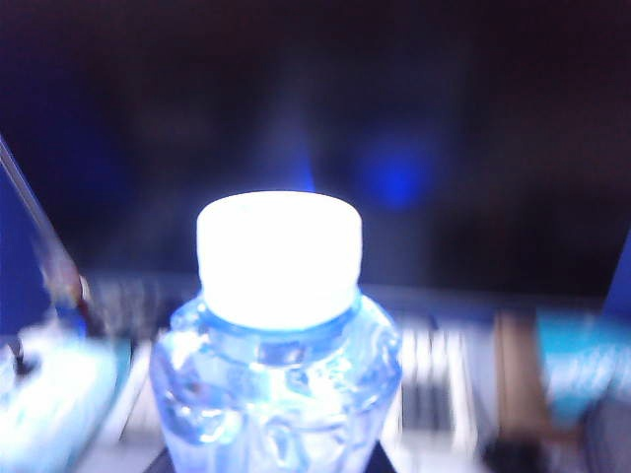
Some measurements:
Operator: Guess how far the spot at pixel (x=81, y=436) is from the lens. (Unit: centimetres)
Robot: About 60.1 centimetres
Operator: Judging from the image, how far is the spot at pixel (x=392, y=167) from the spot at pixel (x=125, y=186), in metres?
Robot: About 0.278 metres
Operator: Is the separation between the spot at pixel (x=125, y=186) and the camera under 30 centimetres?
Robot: No
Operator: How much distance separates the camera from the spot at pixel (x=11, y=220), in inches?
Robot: About 29.1 inches
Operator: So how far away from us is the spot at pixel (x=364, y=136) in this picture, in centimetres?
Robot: About 38.7 centimetres
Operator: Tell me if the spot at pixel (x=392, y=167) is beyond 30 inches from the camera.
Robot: No
